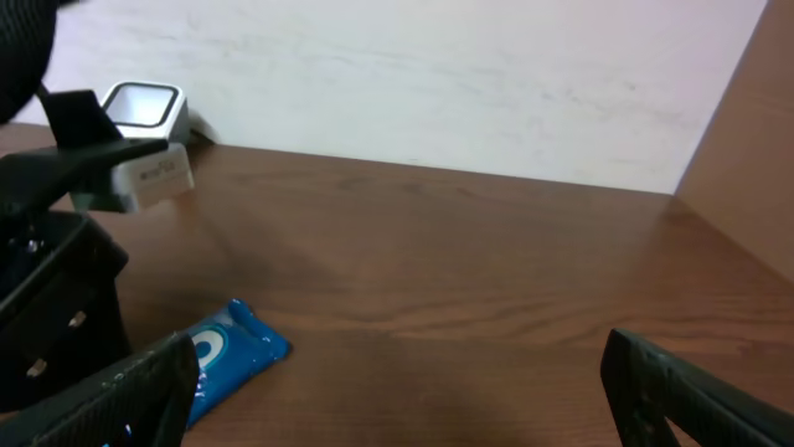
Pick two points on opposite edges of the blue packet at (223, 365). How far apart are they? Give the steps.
Real size ≈ 5.0 cm
Edges: (195, 326), (240, 387)
Apparent size = √((240 − 195)² + (387 − 326)²) = 76 px
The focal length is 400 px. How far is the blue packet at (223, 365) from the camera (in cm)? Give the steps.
Distance = focal length × real size ÷ apparent size = 400 × 5.0 ÷ 76 = 26.3 cm
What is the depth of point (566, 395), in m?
0.294
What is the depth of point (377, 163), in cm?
61.1
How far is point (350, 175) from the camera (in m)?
0.560
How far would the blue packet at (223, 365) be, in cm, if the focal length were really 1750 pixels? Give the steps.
Distance = focal length × real size ÷ apparent size = 1750 × 5.0 ÷ 76 = 115.1 cm
